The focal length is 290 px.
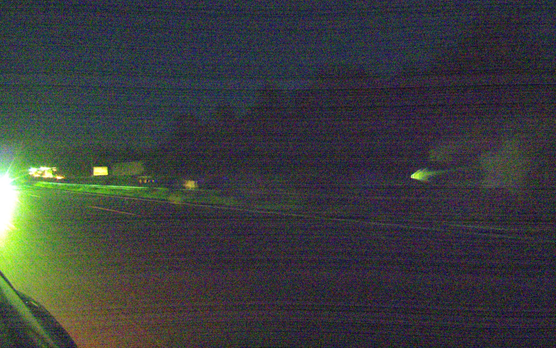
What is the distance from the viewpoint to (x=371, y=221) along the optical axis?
363 inches

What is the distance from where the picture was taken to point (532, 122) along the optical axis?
25456mm

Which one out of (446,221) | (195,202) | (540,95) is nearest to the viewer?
(446,221)

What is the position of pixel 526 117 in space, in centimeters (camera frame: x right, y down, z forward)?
(2237, -479, 2561)

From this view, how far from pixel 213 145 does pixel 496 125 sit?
143ft

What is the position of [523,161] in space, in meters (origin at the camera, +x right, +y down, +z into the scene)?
(22.41, -1.03, 25.91)

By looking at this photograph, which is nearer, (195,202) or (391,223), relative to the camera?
(391,223)

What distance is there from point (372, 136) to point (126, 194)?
27306mm

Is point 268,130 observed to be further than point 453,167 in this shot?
Yes

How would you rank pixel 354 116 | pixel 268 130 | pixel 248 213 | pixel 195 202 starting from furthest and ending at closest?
1. pixel 268 130
2. pixel 354 116
3. pixel 195 202
4. pixel 248 213

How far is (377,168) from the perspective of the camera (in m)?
35.6

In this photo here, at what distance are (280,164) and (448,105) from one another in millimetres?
23345

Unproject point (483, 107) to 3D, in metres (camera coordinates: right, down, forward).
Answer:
(20.58, -6.25, 28.37)

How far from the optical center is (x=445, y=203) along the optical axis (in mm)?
9823

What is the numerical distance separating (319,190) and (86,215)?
32.3 feet

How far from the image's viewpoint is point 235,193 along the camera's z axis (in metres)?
16.5

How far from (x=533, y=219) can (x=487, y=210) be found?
1062 millimetres

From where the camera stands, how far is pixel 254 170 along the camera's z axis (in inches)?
1934

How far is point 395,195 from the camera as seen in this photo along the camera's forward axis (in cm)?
1101

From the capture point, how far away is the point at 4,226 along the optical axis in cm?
908

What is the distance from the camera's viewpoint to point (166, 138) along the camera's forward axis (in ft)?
224

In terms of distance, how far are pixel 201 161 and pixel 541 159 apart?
51668mm

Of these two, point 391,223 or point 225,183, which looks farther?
point 225,183
